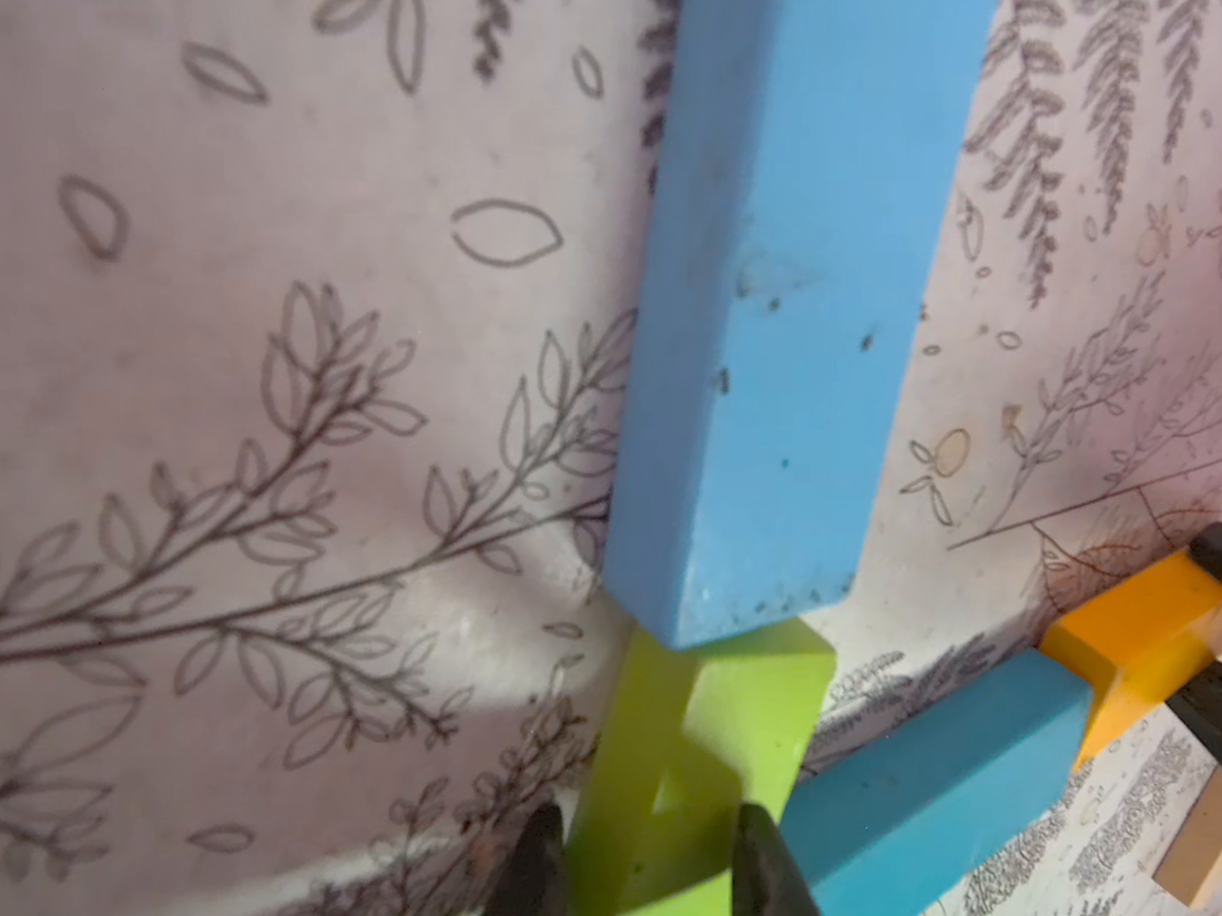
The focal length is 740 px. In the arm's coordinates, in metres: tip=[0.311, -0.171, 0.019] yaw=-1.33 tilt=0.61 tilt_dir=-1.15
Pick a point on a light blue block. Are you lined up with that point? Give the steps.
Light blue block: pixel (821, 181)
Where the gripper would land if lowered straight down: (659, 831)
Error right in the image: about 0.011 m
Error up in the image: about 0.075 m
Image right, in the arm's axes = (cos(yaw), sin(yaw)) = (cos(-1.33), sin(-1.33)) = (0.238, -0.971)
Image up, in the arm's axes = (-sin(yaw), cos(yaw)) = (0.971, 0.238)
Move = error right * image right + error up * image up = 0.011 * (0.238, -0.971) + 0.075 * (0.971, 0.238) = (0.075, 0.007) m
Goal = tip + move = (0.311, -0.171) + (0.075, 0.007) = (0.386, -0.164) m
Distance to move = sqrt(0.075^2 + 0.007^2) = 0.075 m
Lined up (within 0.02 m)? 0.075 >= 0.02, so no
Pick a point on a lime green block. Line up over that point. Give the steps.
Lime green block: pixel (704, 721)
Where the gripper would land if lowered straight down: (659, 831)
Error right in the image: about 0.001 m
Error up in the image: about 0.020 m
Image right, in the arm's axes = (cos(yaw), sin(yaw)) = (cos(-1.33), sin(-1.33)) = (0.238, -0.971)
Image up, in the arm's axes = (-sin(yaw), cos(yaw)) = (0.971, 0.238)
Move = error right * image right + error up * image up = 0.001 * (0.238, -0.971) + 0.020 * (0.971, 0.238) = (0.020, 0.004) m
Goal = tip + move = (0.311, -0.171) + (0.020, 0.004) = (0.331, -0.167) m
Distance to move = sqrt(0.020^2 + 0.004^2) = 0.02040 m
Lined up already (within 0.02 m)? 0.02040 >= 0.02, so no
